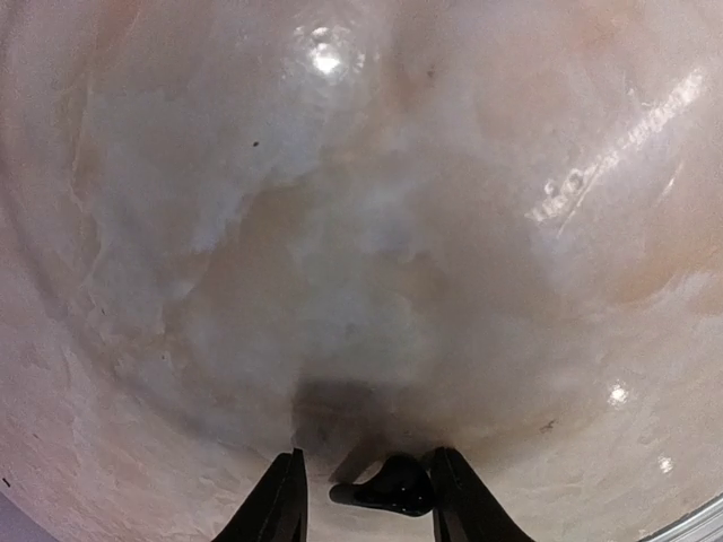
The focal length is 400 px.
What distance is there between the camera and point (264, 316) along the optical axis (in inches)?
3.12

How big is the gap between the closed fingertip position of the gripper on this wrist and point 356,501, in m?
0.013

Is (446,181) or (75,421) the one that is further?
(75,421)

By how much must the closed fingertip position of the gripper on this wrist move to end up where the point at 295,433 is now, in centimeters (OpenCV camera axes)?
(-1.8, -1.0, 0.1)

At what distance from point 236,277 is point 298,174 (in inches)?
0.98

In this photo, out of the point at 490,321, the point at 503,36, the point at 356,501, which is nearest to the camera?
the point at 503,36

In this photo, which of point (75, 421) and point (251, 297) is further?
point (75, 421)

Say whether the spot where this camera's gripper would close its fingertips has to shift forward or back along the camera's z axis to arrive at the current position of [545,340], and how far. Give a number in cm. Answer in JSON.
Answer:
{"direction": "back", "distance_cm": 2.1}

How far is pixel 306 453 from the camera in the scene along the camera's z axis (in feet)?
0.322

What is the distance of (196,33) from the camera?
0.182 ft

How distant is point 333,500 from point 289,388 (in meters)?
0.046

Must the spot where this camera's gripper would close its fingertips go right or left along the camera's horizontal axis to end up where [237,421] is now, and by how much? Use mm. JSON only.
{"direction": "left", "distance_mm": 34}

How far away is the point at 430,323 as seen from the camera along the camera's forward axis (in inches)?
2.94

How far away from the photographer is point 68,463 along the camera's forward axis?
0.456 feet

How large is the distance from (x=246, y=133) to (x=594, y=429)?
0.102m

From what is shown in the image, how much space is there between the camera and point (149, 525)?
0.152 m

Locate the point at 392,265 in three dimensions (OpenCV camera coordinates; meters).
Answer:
(0.005, -0.001, 0.070)

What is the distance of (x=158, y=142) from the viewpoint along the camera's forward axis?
2.56 inches

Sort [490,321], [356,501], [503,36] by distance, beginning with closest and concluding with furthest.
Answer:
[503,36] → [490,321] → [356,501]

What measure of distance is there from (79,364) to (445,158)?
0.116 meters

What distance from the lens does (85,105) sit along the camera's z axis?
63 millimetres

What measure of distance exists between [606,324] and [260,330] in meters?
0.071

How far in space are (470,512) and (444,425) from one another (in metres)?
0.024

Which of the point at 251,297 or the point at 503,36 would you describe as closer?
the point at 503,36

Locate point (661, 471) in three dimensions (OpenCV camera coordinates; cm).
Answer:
(9.3, 6.2, 8.9)

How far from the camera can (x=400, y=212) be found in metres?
0.066

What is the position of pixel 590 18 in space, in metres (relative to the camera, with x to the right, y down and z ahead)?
(0.035, -0.039, 0.046)
